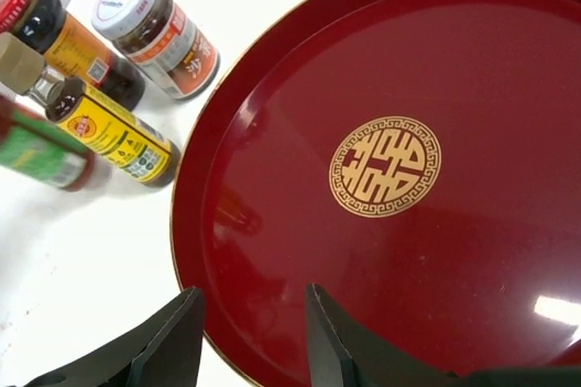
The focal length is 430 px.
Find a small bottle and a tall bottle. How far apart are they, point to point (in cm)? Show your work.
Small bottle: pixel (138, 15), depth ≈ 32.1 cm
Tall bottle: pixel (96, 120), depth ≈ 30.4 cm
Difference in the image plane ≈ 8.7 cm
Depth difference = 32.1 − 30.4 = 1.7 cm
Straight-line distance = √(difference in the image plane² + depth difference²) = √(8.7² + 1.7²) = 8.9 cm
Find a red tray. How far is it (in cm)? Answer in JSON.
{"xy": [406, 150], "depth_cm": 26.5}
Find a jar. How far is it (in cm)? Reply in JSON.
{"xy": [22, 9], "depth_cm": 33.7}
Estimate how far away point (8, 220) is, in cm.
49.1
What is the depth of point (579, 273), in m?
0.197
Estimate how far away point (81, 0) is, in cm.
60.7
